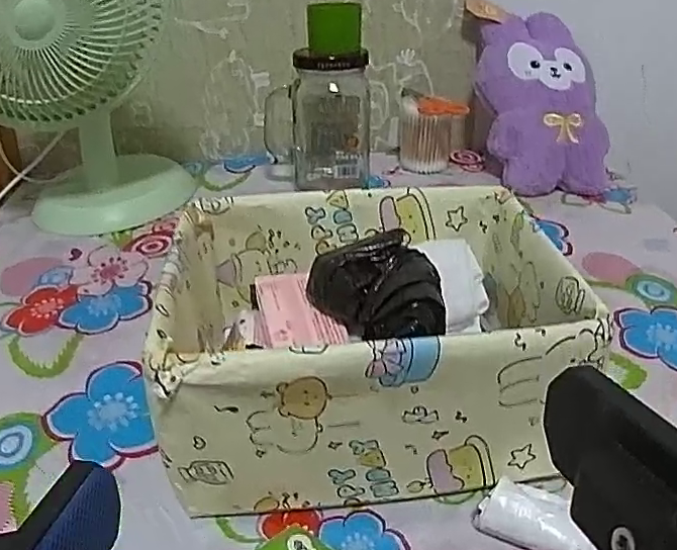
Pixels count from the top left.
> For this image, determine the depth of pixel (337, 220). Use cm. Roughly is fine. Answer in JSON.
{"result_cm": 36}
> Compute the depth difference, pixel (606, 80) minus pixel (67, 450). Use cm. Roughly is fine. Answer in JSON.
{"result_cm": 40}
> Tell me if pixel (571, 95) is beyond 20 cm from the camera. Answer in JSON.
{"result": true}
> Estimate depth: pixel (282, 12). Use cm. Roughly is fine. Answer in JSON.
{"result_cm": 64}
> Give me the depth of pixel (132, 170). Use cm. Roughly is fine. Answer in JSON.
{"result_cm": 63}
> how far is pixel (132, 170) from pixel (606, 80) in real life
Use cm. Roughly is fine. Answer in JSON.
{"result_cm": 58}
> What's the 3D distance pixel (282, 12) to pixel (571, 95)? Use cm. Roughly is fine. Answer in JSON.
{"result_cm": 32}
